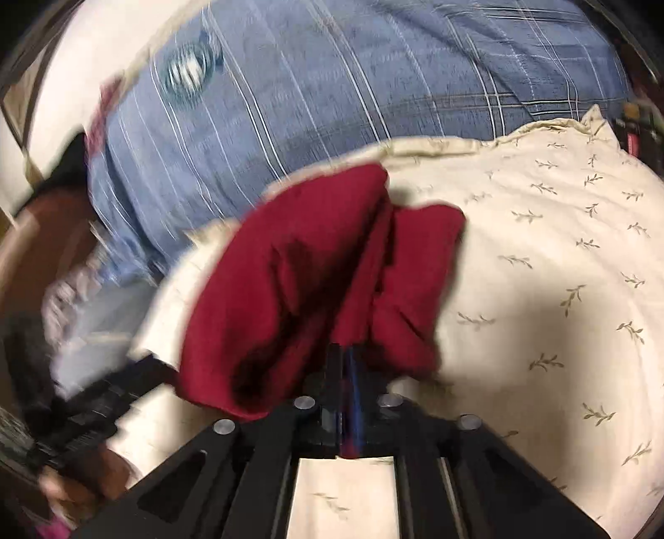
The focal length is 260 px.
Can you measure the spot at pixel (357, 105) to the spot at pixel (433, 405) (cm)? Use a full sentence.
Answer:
distance from the spot at pixel (357, 105) to the spot at pixel (433, 405) is roughly 31.7 centimetres
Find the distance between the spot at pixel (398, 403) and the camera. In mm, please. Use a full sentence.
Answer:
The spot at pixel (398, 403) appears at a camera distance of 73 millimetres.
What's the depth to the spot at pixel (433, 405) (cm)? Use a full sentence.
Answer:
The spot at pixel (433, 405) lies at roughly 11.6 centimetres from the camera.
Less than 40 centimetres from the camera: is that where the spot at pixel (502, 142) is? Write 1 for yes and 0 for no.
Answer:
1
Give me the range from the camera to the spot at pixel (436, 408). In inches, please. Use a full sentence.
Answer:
In camera coordinates, the spot at pixel (436, 408) has a depth of 4.5 inches.
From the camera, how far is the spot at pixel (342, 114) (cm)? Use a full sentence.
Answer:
The depth of the spot at pixel (342, 114) is 28.1 centimetres.
